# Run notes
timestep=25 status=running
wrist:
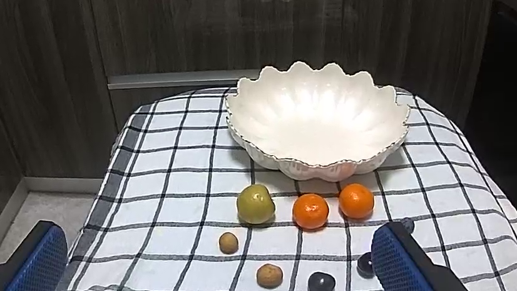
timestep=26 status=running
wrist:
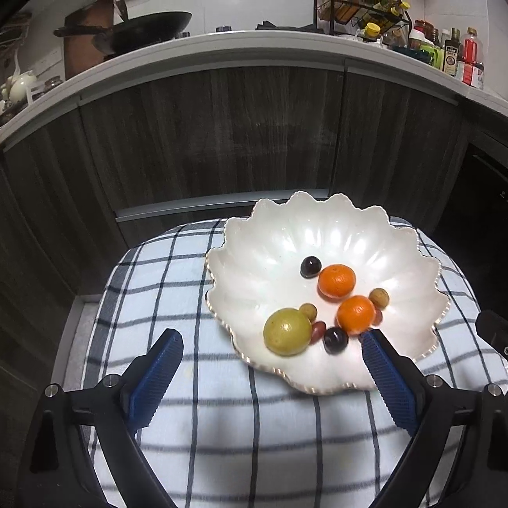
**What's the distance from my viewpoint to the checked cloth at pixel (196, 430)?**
It's about 19.0 cm away.

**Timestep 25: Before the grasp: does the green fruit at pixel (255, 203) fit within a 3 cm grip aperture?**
No

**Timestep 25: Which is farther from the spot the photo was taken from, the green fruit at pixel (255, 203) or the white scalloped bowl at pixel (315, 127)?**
The white scalloped bowl is farther.

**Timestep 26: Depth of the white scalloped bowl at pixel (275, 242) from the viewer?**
Close to 34.3 cm.

